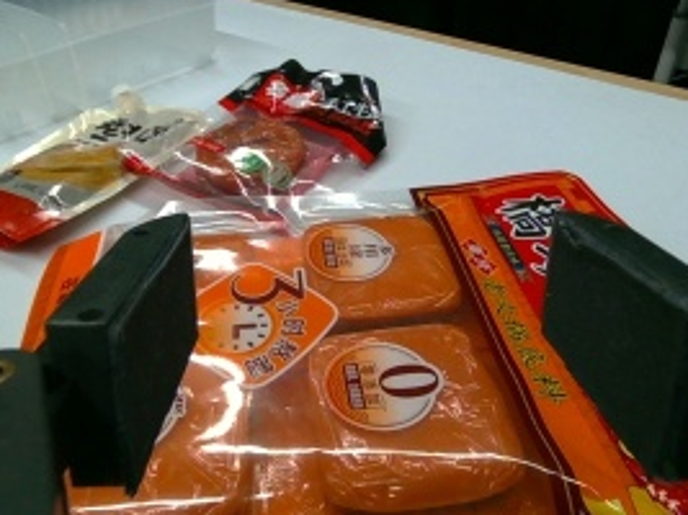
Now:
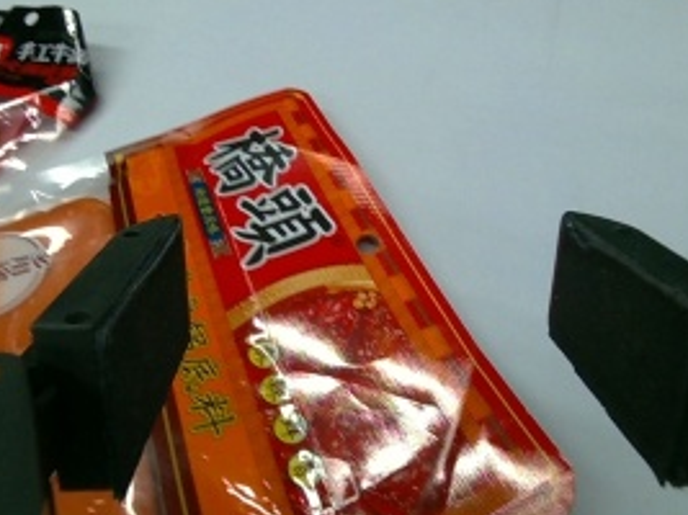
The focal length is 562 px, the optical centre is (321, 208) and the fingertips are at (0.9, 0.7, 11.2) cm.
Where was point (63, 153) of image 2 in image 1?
[362, 184]
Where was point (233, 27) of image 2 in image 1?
[491, 118]
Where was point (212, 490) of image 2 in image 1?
[563, 439]
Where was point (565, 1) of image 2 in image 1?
out of view
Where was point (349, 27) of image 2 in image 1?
[597, 136]
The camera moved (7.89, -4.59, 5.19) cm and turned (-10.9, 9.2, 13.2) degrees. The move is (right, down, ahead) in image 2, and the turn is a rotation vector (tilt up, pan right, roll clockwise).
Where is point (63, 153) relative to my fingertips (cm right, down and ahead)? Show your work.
Same point in image 1: (362, 184)
Lens distortion: small
Without the rotation = (362, 184) rotated by (10.9, -9.2, -13.2) degrees = (253, 77)
Disparity in x = 253 - 63 = 190 px
Pixels from centre = 253 - 321 = -68 px
Depth = (focal length * move right - pixels from centre * move ahead) / disparity = (562 * 7.89 - (-68) * 5.19) / 190 = (4434.18 - (-352.92)) / 190 = 4787.1 / 190 = 25.2 cm
Right of the camera = (x - centre x) * depth / focal length = (63 - 321) * 25.2 / 562 = -11.6 cm
Down from the camera = (y - centre y) * depth / focal length = (153 - 208) * 25.2 / 562 = -2.5 cm
From the fingertips = (right, down, depth) - fingertips = (-11.6, -2.5, 25.2) - (0.9, 0.7, 11.2) = (-12.5, -3.2, 14.0) cm
Is that point where the fingertips would close? no
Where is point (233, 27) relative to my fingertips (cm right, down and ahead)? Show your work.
Same point in image 1: (491, 118)
Lens distortion: small
Without the rotation = (491, 118) rotated by (10.9, -9.2, -13.2) degrees = (366, -19)
Disparity in x = 366 - 233 = 133 px
Pixels from centre = 366 - 321 = 45 px
Depth = (focal length * move right - pixels from centre * move ahead) / disparity = (562 * 7.89 - 45 * 5.19) / 133 = (4434.18 - 233.55) / 133 = 4200.63 / 133 = 31.6 cm
Right of the camera = (x - centre x) * depth / focal length = (233 - 321) * 31.6 / 562 = -4.9 cm
Down from the camera = (y - centre y) * depth / focal length = (27 - 208) * 31.6 / 562 = -10.2 cm
From the fingertips = (right, down, depth) - fingertips = (-4.9, -10.2, 31.6) - (0.9, 0.7, 11.2) = (-5.8, -10.9, 20.4) cm
Is that point where the fingertips would close? no
